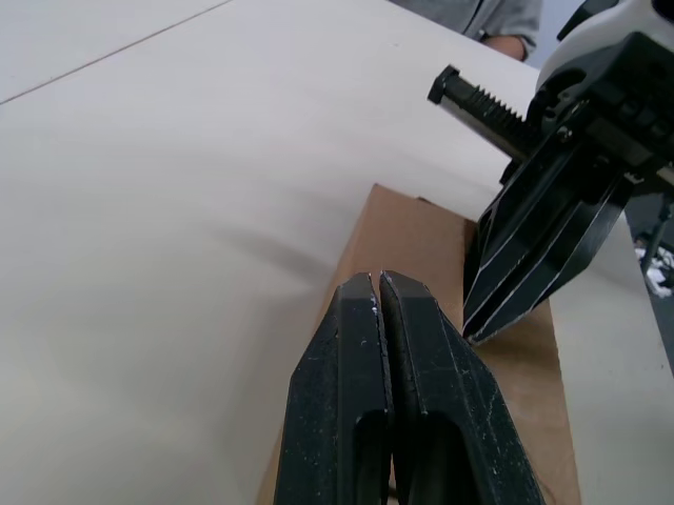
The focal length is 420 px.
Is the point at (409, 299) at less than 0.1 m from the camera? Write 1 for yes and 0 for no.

1

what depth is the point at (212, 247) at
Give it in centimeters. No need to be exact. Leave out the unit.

19

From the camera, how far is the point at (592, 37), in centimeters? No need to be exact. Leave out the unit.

13

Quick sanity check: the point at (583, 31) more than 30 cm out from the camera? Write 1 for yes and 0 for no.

0

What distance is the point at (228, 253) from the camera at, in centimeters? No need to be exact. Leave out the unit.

19

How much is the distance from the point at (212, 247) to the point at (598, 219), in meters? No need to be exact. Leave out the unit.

0.15

